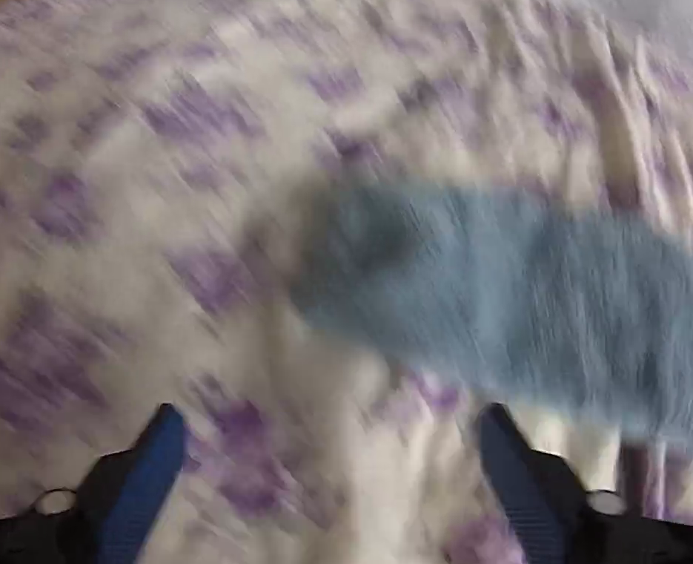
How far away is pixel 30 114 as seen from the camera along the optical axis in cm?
25.6

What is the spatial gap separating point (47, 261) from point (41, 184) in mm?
64

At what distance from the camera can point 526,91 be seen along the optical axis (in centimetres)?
31.1

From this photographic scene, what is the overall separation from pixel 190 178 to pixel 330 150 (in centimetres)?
7.6

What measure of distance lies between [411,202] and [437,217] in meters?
0.016

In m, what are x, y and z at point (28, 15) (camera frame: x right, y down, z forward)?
(-0.392, -0.338, 0.394)

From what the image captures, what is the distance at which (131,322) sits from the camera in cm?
16.7

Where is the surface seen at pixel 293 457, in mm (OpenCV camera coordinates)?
(-18, 59, 144)

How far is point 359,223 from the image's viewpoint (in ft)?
0.672

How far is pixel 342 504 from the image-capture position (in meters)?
0.136

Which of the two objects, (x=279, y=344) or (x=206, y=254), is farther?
(x=206, y=254)

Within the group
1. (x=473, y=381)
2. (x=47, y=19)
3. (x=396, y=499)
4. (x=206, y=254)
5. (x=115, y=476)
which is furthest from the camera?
(x=47, y=19)

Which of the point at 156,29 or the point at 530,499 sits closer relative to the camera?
the point at 530,499

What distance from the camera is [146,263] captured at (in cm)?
18.5

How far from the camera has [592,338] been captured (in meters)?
0.169

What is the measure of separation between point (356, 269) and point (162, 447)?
11.6 centimetres

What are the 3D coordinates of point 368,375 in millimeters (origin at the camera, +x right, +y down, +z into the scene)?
(8, 34, 164)

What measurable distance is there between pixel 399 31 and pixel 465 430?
1.171 feet

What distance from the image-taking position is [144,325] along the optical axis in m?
0.167

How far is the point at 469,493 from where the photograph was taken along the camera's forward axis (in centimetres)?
14.0

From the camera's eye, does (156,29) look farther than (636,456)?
Yes

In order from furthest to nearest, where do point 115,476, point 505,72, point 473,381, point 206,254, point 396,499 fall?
point 505,72 > point 206,254 > point 473,381 > point 396,499 > point 115,476

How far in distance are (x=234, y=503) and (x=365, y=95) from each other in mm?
252
